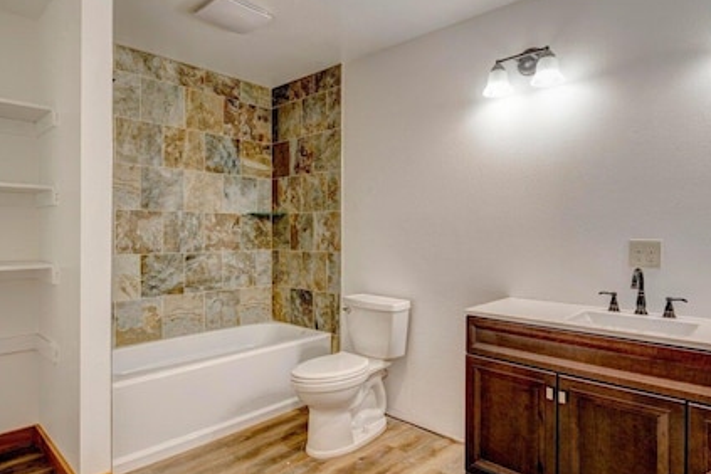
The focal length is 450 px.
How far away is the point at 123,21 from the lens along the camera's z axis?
8.80 feet

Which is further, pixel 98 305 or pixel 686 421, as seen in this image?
pixel 98 305

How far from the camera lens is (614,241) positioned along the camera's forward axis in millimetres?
2034

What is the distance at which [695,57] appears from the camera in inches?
70.5

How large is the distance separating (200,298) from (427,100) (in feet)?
7.21

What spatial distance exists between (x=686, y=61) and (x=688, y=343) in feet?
3.84

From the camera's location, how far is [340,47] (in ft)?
9.86

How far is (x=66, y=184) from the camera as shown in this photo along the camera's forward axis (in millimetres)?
2283

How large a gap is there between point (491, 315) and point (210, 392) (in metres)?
1.73

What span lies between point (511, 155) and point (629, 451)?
1.45 m

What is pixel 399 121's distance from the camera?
9.63ft

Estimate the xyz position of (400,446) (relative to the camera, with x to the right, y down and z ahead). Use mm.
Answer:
(269, 1206, 2626)

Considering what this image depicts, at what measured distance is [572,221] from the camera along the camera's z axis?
2.17 m

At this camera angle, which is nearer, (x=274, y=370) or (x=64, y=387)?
(x=64, y=387)

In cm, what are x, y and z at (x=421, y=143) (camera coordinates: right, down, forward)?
(42, -59, 282)

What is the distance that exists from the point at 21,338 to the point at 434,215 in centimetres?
250

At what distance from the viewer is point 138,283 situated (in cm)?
319

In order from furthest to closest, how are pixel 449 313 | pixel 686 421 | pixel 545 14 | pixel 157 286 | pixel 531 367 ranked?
pixel 157 286
pixel 449 313
pixel 545 14
pixel 531 367
pixel 686 421

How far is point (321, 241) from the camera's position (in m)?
3.50

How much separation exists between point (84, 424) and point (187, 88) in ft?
7.54

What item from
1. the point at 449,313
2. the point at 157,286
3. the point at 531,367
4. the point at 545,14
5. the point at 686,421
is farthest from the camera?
the point at 157,286

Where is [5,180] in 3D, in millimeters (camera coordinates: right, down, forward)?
(-1943, -318, 2611)
